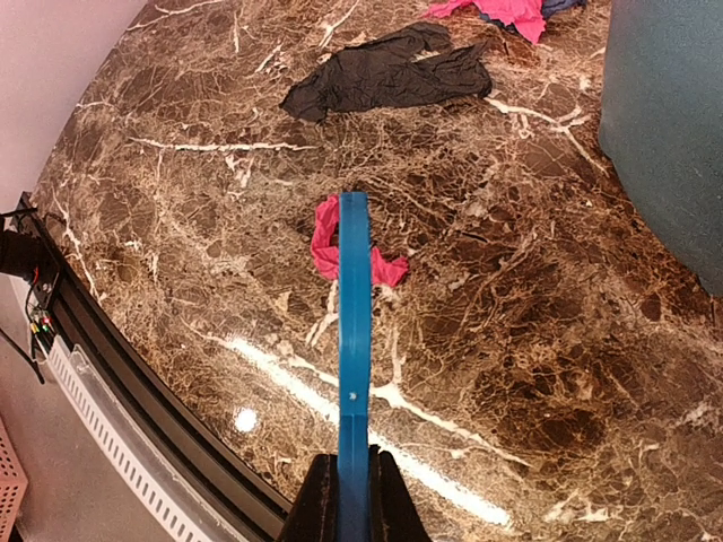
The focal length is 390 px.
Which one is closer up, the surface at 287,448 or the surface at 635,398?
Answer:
In the depth comparison of the surface at 287,448 and the surface at 635,398, the closer one is the surface at 635,398.
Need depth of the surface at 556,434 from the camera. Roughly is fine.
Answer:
From where the picture was taken, the surface at 556,434 is about 198 mm away.
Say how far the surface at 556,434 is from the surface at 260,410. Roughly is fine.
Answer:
The distance of the surface at 556,434 from the surface at 260,410 is about 205 mm.
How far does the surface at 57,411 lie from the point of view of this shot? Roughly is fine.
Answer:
The distance between the lens and the surface at 57,411 is 366 mm.
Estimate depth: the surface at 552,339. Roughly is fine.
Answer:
The estimated depth of the surface at 552,339 from the camera is 211 mm.
